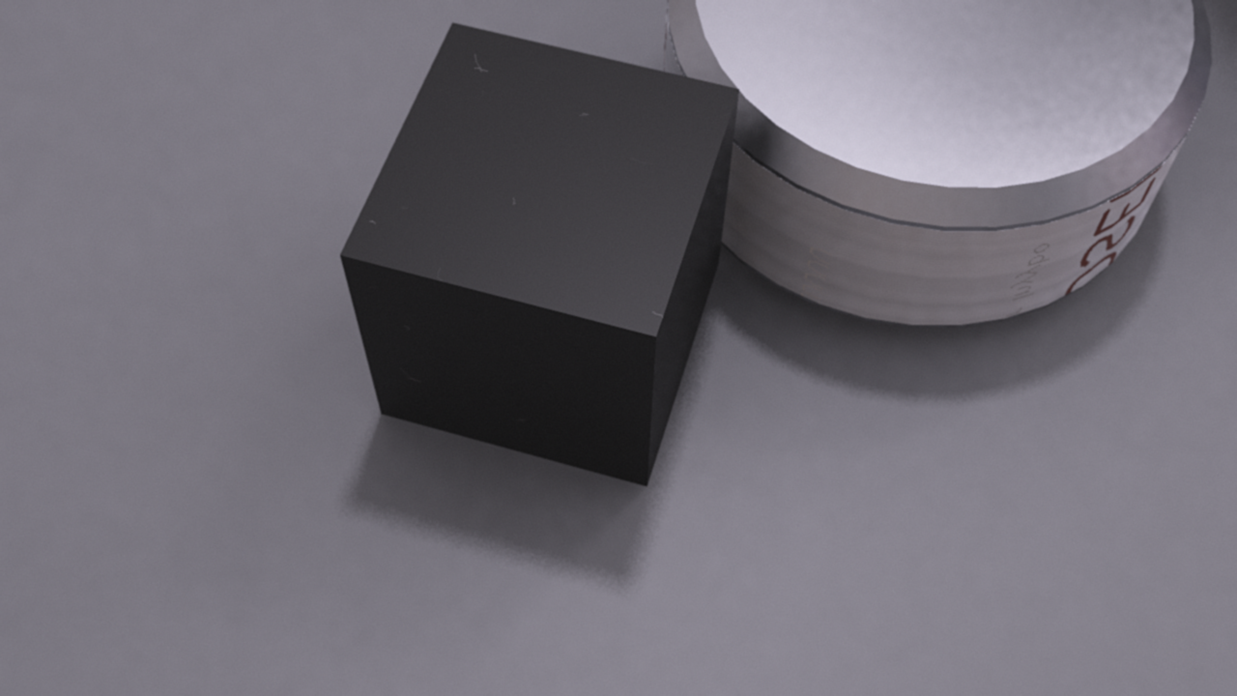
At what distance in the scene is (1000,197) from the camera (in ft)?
0.697

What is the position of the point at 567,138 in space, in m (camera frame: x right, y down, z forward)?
(-0.007, -0.029, 0.206)

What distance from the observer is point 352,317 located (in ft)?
0.791

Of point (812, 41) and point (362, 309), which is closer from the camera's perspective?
point (362, 309)

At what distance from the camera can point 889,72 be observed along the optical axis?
8.78 inches

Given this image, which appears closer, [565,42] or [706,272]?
[706,272]

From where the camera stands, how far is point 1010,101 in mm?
220

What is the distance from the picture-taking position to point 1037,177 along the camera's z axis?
0.213 meters

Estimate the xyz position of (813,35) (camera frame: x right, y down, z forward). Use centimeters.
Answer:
(3.0, -4.7, 22.7)

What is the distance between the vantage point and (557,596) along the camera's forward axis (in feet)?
0.710

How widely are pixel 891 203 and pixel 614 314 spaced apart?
0.048 metres

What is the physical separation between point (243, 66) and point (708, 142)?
10.4cm

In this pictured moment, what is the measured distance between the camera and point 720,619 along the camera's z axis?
215 mm

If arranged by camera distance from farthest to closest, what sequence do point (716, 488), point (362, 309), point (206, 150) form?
point (206, 150) > point (716, 488) > point (362, 309)

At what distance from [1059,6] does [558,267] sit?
3.70 inches

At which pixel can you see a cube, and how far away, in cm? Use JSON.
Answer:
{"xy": [543, 249], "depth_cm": 19.6}

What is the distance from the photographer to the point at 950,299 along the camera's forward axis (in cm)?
22.9

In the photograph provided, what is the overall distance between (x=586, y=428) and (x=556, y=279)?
30mm
